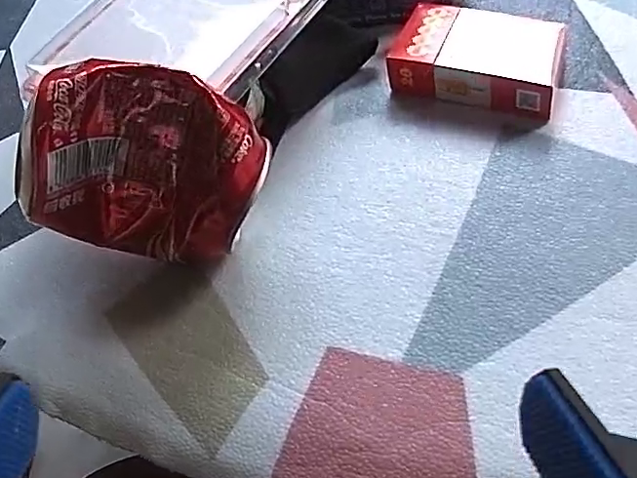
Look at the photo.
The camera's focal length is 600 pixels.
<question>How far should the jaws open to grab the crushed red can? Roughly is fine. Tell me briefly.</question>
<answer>It measures about 0.09 meters.</answer>
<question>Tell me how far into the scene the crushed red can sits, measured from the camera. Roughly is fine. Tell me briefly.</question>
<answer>Approximately 0.23 meters.</answer>
